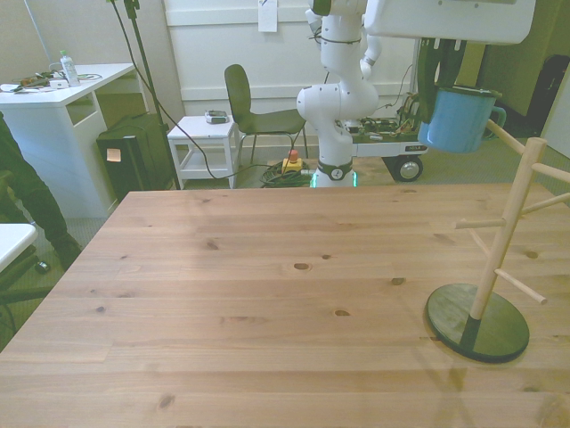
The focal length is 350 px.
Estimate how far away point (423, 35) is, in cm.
41.1
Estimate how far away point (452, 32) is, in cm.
41.2
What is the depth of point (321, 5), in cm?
79.6
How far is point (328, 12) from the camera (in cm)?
82.1
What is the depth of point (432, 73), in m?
0.434
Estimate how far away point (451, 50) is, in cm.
42.6
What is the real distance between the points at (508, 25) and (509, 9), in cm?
1.7
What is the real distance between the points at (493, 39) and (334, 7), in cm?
48.5
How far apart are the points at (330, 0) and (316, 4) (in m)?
0.034
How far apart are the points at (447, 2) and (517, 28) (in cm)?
9.7
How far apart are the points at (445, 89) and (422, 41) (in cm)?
6.7
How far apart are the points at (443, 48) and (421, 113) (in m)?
0.080
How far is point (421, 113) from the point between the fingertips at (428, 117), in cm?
1.1
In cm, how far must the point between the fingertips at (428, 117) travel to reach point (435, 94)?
3.1
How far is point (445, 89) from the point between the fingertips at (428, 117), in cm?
3.9
